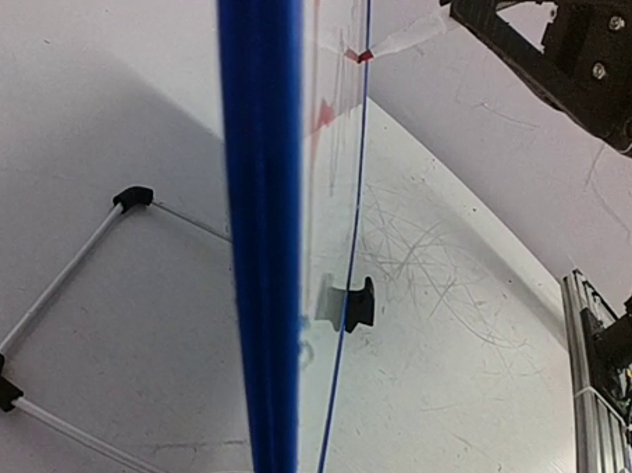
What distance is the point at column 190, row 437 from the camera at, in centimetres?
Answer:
about 19.3 cm
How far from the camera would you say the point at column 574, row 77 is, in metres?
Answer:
about 0.169 m
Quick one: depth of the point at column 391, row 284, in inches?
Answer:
about 15.1 in
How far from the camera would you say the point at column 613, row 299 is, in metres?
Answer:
about 0.711 m
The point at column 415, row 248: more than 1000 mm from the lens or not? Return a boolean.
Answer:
false
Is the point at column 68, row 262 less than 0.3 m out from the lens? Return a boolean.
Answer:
true
